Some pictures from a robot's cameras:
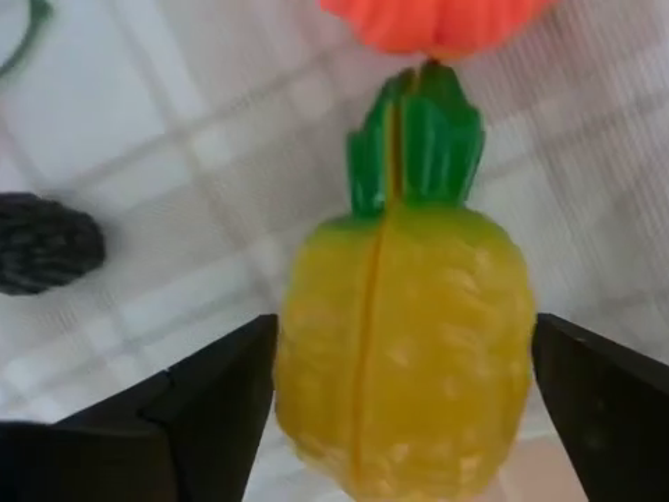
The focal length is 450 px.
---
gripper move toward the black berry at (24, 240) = Left 3.0 inches, up 1.1 inches, back 0.4 inches.
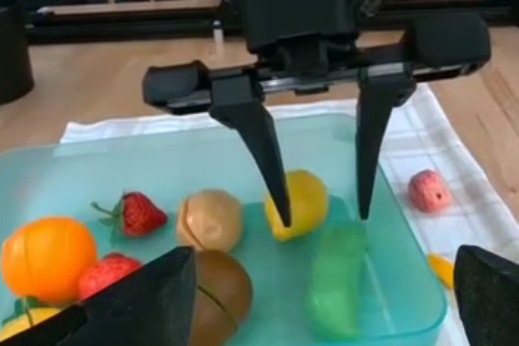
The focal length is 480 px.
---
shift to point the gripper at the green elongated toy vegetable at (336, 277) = Right 0.9 inches, down 3.5 inches.
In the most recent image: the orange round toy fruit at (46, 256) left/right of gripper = Left.
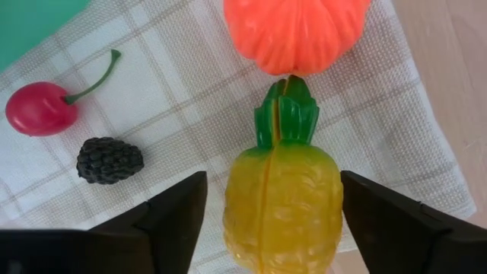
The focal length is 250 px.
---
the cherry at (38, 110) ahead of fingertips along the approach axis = 0.2 inches.
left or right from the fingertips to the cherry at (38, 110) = Left.
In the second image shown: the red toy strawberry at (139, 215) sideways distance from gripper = Left 4.2 inches.
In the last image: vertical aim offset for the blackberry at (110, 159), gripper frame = Up 0.4 inches.
